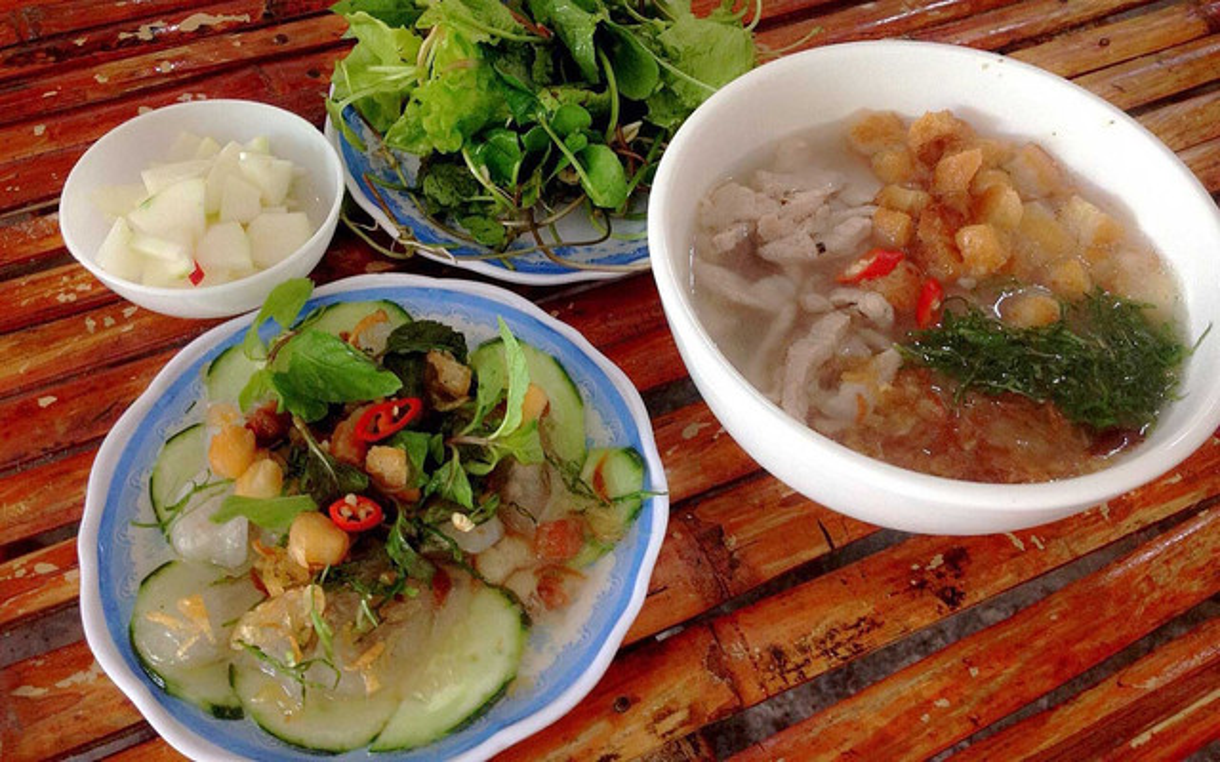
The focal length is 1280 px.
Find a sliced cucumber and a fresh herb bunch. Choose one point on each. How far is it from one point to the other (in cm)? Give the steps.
Sliced cucumber: at (458, 667), depth ≈ 38.7 cm
Fresh herb bunch: at (1064, 359), depth ≈ 39.9 cm
Gap across the image ≈ 21.0 cm
Depth gap = 39.9 - 38.7 = 1.2 cm
Total distance = √(gap across the image² + depth gap²) = √(21.0² + 1.2²) = 21.0 cm
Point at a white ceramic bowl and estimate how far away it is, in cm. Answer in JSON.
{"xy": [155, 147], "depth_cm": 50.6}
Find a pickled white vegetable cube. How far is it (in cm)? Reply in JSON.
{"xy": [172, 210], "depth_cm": 46.3}
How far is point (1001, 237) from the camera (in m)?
0.43
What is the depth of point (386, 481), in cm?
39.6
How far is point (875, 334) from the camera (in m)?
0.41
